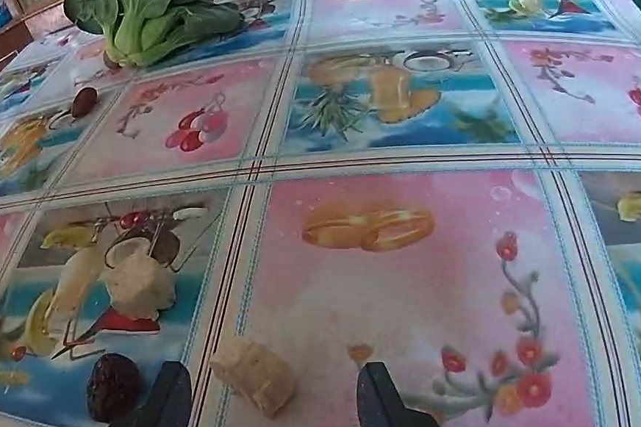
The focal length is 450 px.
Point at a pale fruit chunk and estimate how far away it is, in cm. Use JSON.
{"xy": [248, 367], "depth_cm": 14.3}
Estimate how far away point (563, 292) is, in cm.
14.1
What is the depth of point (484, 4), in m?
0.313
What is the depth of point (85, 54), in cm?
45.7
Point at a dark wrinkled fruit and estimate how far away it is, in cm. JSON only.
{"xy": [113, 389], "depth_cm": 14.3}
